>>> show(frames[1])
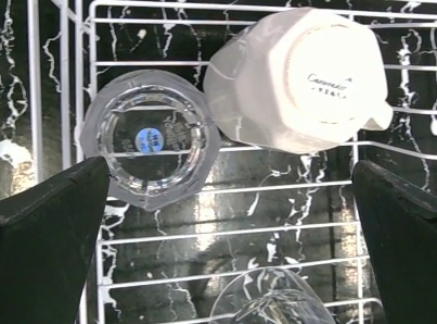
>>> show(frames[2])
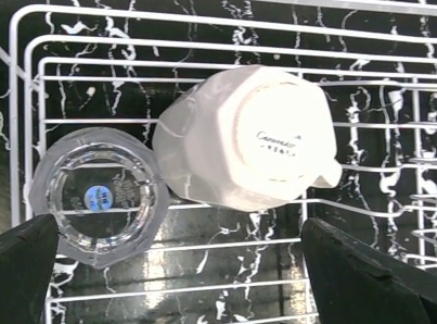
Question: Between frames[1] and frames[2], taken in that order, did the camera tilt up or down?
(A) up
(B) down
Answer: (A) up

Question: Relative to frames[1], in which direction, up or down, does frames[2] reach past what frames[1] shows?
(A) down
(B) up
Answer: (B) up

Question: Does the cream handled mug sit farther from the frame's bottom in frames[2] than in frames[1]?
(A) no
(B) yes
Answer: (A) no

